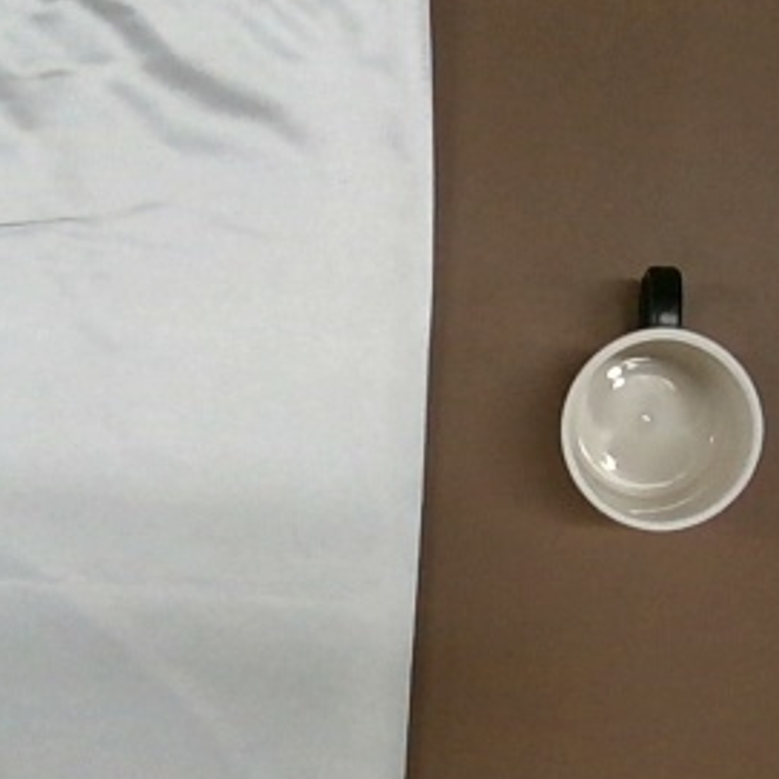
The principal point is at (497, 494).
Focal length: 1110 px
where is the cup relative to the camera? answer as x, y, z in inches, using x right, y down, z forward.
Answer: 3.5, -1.6, 23.1
